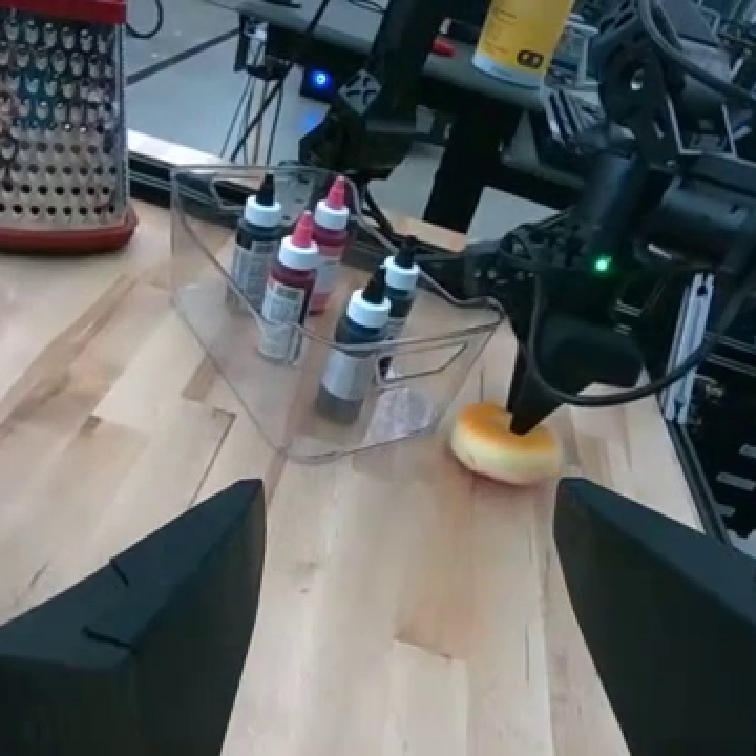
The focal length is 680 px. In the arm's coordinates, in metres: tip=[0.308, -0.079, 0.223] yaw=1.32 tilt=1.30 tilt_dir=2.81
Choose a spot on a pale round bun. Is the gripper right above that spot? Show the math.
Pale round bun: pixel (507, 446)
Where the gripper would land: below the image
Gap right in the image ≈ 0.160 m
Gap up in the image ≈ 0.292 m
Image right, in the arm's axes = (cos(yaw), sin(yaw)) = (cos(1.32), sin(1.32)) = (0.248, 0.969)
Image up, in the arm's axes = (-sin(yaw), cos(yaw)) = (-0.969, 0.248)
Move = gap right × image right + gap up × image up = 0.160 × (0.248, 0.969) + 0.292 × (-0.969, 0.248) = (-0.243, 0.227) m
Target = tip + move = (0.308, -0.079) + (-0.243, 0.227) = (0.065, 0.148) m
Distance to move = √((-0.243)² + 0.227²) = 0.333 m
Lined up (within 0.02 m)? 0.333 ≥ 0.02, so no
